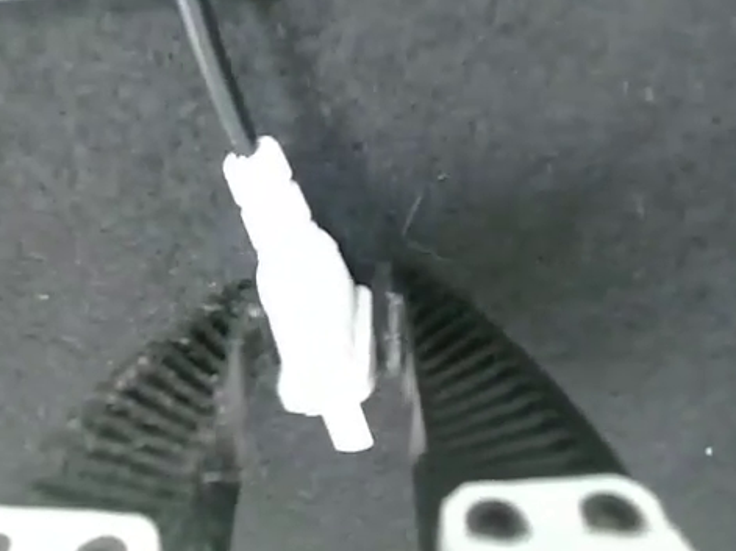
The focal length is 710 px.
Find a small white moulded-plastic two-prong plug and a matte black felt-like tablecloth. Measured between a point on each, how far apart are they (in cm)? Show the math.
Small white moulded-plastic two-prong plug: at (303, 306), depth ≈ 11.0 cm
Matte black felt-like tablecloth: at (636, 66), depth ≈ 10.1 cm
Difference in the image plane ≈ 5.9 cm
Depth difference = 11.0 - 10.1 = 0.9 cm
Distance = sqrt(difference in the image plane^2 + depth difference^2) = sqrt(5.9^2 + 0.9^2) = 6.0 cm
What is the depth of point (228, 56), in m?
0.103
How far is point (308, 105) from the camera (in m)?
0.106
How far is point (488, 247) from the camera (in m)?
0.117
